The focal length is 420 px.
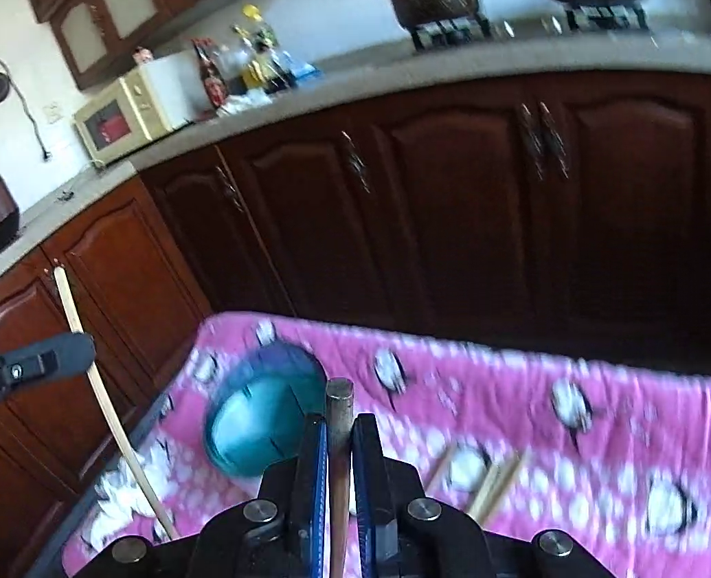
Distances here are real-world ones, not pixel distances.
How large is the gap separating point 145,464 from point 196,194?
3.058 feet

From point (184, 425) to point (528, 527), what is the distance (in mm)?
432

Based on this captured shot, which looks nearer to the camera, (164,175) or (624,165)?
(624,165)

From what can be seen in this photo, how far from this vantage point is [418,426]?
0.409 meters

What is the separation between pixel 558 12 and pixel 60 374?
4.591 ft

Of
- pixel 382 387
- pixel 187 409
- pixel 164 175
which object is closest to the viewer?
pixel 382 387

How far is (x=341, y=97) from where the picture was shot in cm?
84.2

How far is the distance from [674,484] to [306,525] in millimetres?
353

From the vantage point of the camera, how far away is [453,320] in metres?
1.138

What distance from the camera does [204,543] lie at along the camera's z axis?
64mm

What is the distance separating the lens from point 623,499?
0.272m

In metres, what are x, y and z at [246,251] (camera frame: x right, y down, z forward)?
(-0.338, -0.118, 1.288)

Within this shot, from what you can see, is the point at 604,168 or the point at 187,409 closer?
the point at 187,409

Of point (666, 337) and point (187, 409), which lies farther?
point (666, 337)

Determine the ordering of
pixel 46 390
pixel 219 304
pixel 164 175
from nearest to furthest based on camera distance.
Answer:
1. pixel 46 390
2. pixel 164 175
3. pixel 219 304

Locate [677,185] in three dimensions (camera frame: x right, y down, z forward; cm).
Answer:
(65.1, -22.1, 65.5)

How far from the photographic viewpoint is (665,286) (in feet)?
2.586

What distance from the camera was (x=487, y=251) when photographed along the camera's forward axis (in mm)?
961

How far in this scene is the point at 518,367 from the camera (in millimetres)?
374

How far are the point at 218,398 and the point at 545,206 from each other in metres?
0.756

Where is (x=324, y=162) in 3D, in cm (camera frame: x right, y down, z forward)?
(-7.1, -30.3, 98.4)

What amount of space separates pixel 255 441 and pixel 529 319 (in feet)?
2.813

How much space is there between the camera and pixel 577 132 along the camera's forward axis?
70.3 centimetres
